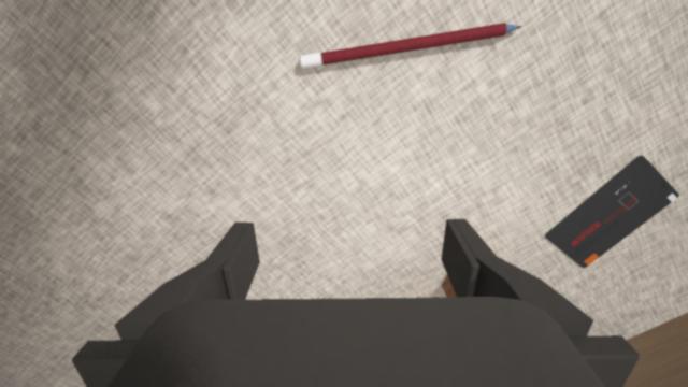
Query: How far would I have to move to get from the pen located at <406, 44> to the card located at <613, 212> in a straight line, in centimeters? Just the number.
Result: 21
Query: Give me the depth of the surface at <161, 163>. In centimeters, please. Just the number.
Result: 23
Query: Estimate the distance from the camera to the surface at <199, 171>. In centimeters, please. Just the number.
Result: 23
